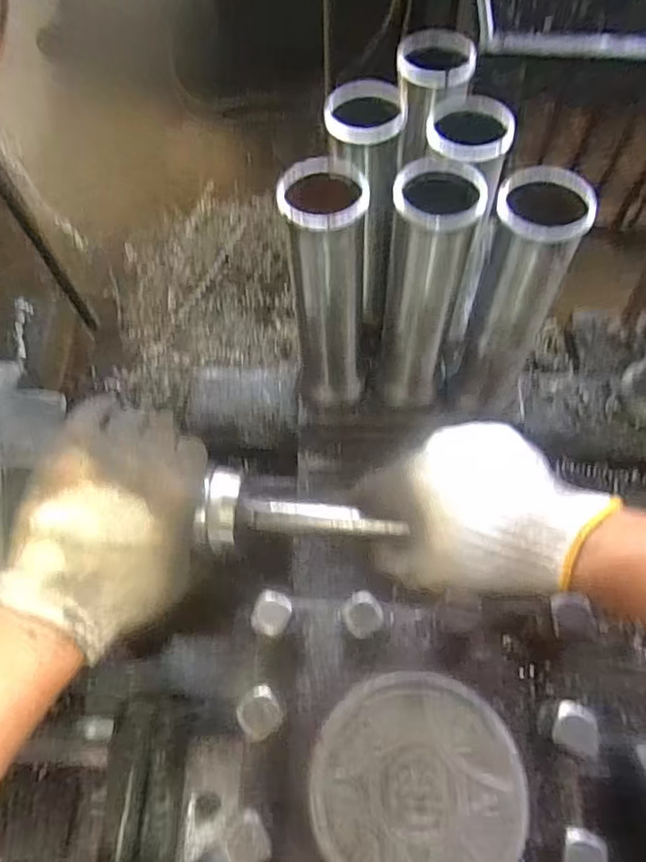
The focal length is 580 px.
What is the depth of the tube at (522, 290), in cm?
39.2
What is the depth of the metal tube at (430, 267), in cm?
40.0
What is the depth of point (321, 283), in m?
0.38
